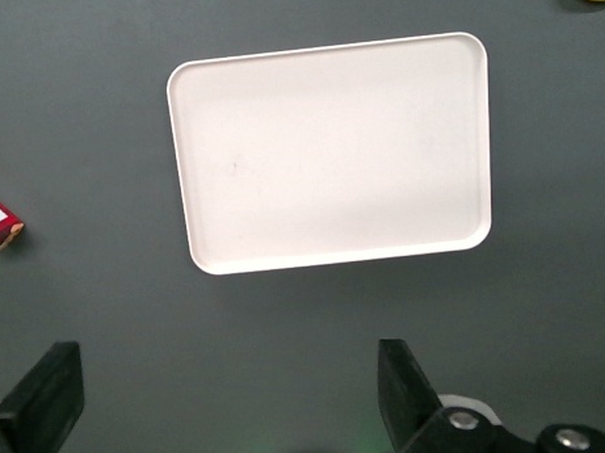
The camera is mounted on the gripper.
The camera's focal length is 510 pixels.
Fingertips to the tray at pixel (343, 152): how far?
Answer: 445 mm
